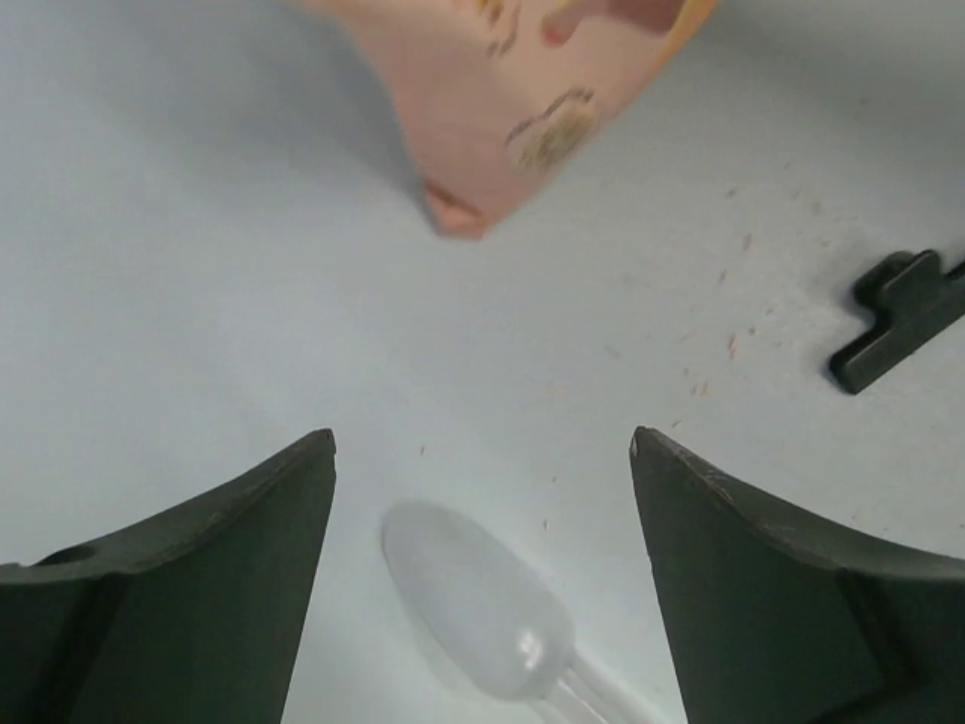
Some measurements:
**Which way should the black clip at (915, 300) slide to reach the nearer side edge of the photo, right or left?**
right

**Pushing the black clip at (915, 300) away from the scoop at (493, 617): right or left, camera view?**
right

